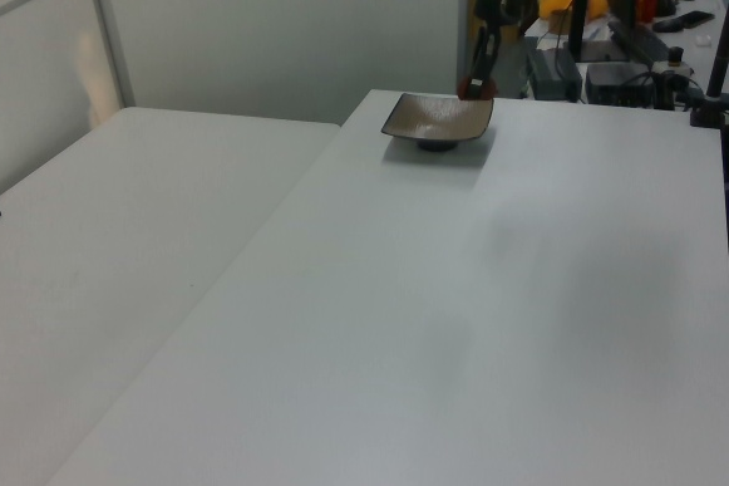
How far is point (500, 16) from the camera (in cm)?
116.0
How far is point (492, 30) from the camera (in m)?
1.174
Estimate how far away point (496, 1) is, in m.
1.149
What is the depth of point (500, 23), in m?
1.166
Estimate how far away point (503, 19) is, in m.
1.163
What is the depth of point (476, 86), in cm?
124.8
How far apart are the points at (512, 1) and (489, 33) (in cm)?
5.5
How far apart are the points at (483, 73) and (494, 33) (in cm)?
6.5
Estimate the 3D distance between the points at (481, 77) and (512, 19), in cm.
10.2
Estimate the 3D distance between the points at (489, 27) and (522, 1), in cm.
5.9
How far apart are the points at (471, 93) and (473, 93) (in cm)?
0.4
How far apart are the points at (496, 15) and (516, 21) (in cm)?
3.7
